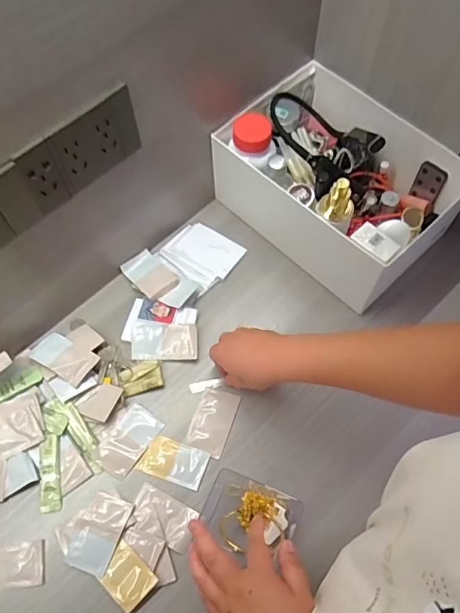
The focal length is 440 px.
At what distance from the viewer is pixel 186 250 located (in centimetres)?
67.6

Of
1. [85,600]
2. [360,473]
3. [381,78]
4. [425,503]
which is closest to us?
[425,503]

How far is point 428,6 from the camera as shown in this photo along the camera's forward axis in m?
0.623

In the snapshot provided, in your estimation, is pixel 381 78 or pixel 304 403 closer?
pixel 304 403

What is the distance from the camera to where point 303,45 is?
0.697 meters

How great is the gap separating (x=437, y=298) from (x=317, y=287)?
18.2cm

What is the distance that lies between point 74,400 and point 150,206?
299 millimetres

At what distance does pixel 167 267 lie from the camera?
659 millimetres

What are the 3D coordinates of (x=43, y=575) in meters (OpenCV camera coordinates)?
(-0.212, 0.308, 0.456)

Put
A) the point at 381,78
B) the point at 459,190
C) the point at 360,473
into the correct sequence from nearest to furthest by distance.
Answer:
1. the point at 360,473
2. the point at 459,190
3. the point at 381,78

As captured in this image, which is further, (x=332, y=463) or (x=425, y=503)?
(x=332, y=463)

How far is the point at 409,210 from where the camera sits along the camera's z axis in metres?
0.593

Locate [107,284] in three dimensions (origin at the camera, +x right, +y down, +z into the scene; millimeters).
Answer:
(-178, -23, 666)

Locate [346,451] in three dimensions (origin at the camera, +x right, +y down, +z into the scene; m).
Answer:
(0.147, 0.186, 0.528)

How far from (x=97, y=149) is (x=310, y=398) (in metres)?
0.372

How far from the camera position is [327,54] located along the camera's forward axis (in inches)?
26.89

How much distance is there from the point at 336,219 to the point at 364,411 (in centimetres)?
24.1

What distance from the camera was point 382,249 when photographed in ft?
1.768

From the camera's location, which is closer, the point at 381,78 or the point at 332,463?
the point at 332,463

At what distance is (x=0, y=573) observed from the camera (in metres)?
0.457

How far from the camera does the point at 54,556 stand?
0.464 m

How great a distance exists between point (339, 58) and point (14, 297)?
54.2cm

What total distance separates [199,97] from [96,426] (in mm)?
440
